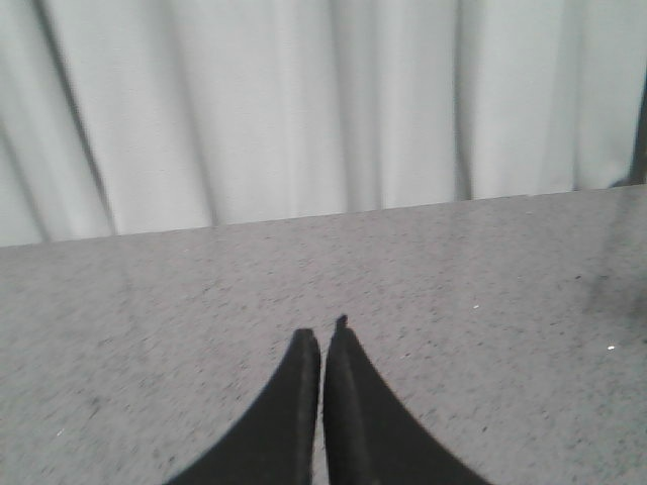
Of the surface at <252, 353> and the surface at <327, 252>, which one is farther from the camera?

the surface at <327, 252>

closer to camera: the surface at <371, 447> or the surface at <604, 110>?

the surface at <371, 447>

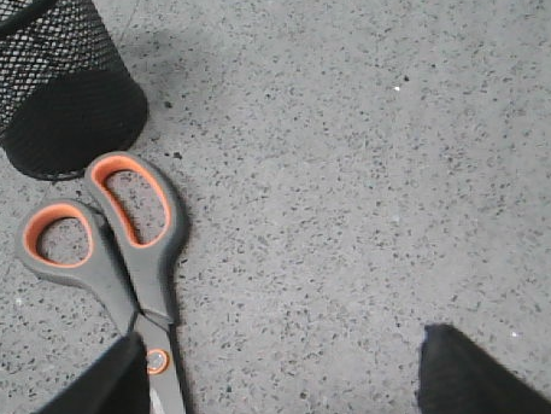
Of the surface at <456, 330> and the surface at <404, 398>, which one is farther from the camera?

the surface at <404, 398>

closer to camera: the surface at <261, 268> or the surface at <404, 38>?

the surface at <261, 268>

